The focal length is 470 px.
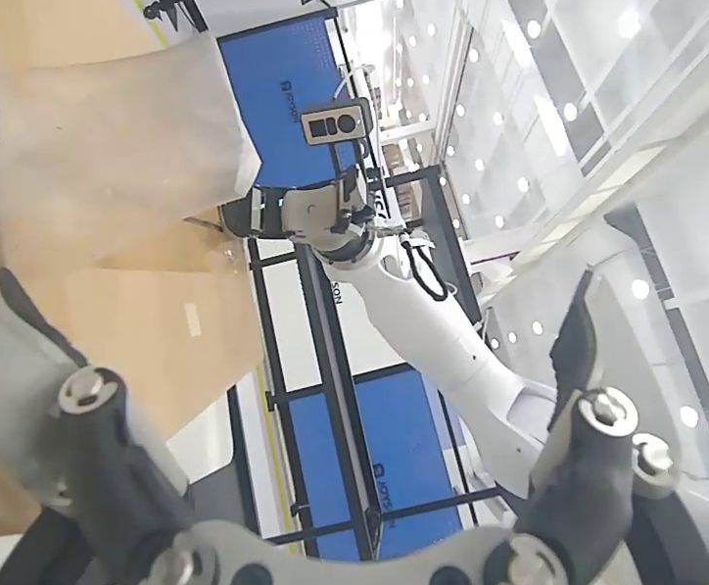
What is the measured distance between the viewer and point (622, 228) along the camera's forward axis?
541.8 centimetres

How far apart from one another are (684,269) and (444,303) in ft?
17.741

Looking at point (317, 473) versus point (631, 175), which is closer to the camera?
point (317, 473)

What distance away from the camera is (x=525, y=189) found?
5685 mm

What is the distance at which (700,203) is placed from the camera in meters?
4.582

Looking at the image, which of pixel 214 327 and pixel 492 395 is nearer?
pixel 214 327

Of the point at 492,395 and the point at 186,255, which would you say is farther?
the point at 492,395

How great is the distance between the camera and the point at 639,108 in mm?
4433

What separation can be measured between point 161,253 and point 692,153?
581.1 cm

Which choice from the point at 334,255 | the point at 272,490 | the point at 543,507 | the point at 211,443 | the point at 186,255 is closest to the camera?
the point at 543,507

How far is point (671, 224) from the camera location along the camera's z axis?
15.960ft

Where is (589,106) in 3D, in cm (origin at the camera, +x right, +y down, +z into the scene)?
(249.9, -197.3, 479.4)

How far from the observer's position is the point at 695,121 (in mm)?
4590

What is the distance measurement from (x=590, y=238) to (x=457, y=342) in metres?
5.908

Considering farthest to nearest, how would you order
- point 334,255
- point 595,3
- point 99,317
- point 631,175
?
point 631,175
point 595,3
point 334,255
point 99,317

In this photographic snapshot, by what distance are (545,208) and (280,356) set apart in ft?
12.765

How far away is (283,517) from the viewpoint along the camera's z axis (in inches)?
118.02

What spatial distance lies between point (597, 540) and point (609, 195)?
613.5cm

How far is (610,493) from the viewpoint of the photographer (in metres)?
0.070

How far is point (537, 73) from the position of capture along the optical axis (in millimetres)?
4680

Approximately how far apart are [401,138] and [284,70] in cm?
161.2

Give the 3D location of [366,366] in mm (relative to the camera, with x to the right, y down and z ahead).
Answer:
(82, 496, 3196)

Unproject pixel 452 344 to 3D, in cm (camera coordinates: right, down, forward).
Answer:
(11.3, 5.9, 54.3)
